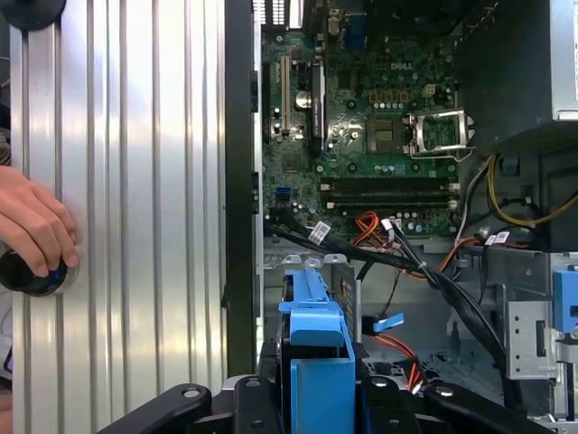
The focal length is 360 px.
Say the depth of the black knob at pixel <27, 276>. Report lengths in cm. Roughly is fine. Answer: about 38 centimetres
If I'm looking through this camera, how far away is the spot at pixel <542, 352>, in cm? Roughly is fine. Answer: about 28 centimetres
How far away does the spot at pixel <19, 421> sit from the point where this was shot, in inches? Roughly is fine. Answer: about 17 inches
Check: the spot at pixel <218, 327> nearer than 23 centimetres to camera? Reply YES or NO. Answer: NO
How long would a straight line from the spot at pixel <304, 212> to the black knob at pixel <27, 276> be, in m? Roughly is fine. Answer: about 0.31 metres
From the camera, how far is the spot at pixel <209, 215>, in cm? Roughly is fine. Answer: about 44 centimetres
